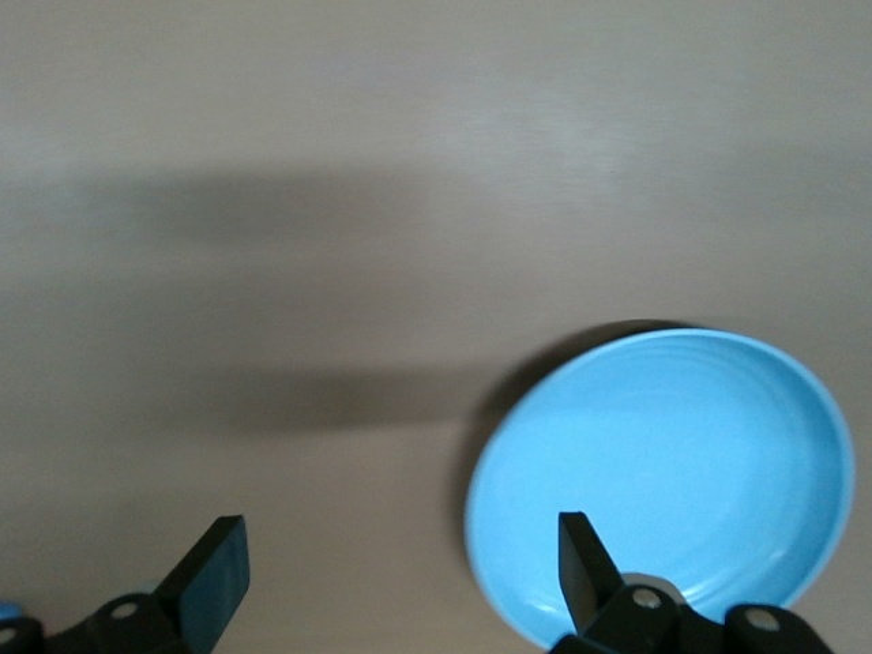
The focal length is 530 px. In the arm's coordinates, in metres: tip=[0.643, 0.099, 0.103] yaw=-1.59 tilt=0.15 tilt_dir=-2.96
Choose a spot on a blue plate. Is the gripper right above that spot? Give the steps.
Blue plate: at (701, 446)
Where the gripper would land: (408, 392)
Offset right in the image ≈ 0.156 m
Offset up in the image ≈ -0.034 m
Image right, in the arm's axes = (cos(yaw), sin(yaw)) = (cos(-1.59), sin(-1.59)) = (-0.019, -1.000)
Image up, in the arm's axes = (-sin(yaw), cos(yaw)) = (1.000, -0.019)
Move = offset right × image right + offset up × image up = 0.156 × (-0.019, -1.000) + (-0.034) × (1.000, -0.019) = (-0.037, -0.155) m
Goal = tip + move = (0.643, 0.099) + (-0.037, -0.155) = (0.606, -0.056) m
Length of the move = √((-0.037)² + (-0.155)²) = 0.159 m
Lined up (within 0.02 m)? 0.159 ≥ 0.02, so no
